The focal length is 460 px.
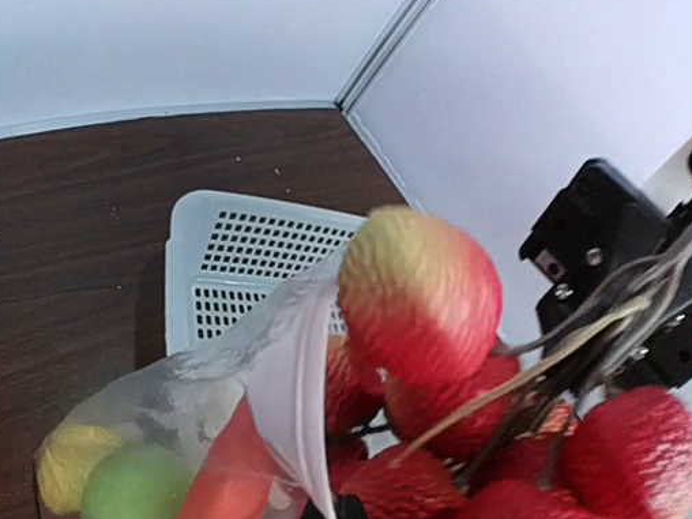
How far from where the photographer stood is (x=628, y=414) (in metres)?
0.09

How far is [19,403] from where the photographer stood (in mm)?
309

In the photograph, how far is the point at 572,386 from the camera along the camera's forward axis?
0.390 feet

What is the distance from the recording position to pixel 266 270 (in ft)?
1.64

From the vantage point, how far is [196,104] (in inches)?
25.24

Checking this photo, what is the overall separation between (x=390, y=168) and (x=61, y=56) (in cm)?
57.0

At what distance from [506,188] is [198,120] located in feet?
1.58

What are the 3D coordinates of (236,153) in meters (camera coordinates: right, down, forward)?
(-0.152, -0.149, 0.618)

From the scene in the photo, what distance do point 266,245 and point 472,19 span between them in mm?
509

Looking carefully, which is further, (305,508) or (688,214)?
(688,214)

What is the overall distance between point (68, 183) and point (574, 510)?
53.9 cm

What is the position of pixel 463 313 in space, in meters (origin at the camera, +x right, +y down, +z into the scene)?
(0.025, 0.011, 0.093)

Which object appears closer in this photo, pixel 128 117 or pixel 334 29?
pixel 128 117

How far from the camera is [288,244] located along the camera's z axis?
0.49 m

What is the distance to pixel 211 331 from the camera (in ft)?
1.46

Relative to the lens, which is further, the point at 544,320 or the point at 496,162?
the point at 496,162

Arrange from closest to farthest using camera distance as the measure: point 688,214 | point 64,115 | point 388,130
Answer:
point 688,214 < point 64,115 < point 388,130

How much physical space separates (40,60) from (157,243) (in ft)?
0.87

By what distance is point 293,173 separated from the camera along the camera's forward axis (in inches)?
25.79

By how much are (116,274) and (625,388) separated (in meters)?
0.44

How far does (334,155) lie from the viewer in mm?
730

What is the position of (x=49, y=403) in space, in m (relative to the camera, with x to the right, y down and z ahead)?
(-0.256, 0.123, 0.325)

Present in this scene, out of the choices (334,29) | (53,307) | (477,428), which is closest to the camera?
(477,428)
